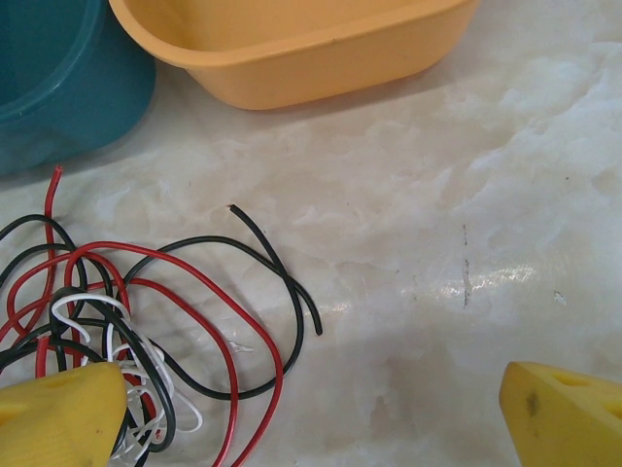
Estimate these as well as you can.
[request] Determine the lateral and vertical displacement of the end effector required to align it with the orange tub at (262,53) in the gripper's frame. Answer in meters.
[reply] Move the gripper 0.017 meters left and 0.072 meters up.
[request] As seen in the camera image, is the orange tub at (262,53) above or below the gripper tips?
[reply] The orange tub at (262,53) appears above the gripper tips in the camera image.
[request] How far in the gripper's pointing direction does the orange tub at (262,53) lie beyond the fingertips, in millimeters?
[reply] 79 millimeters in the pointing direction.
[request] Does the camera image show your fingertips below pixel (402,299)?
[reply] Yes.
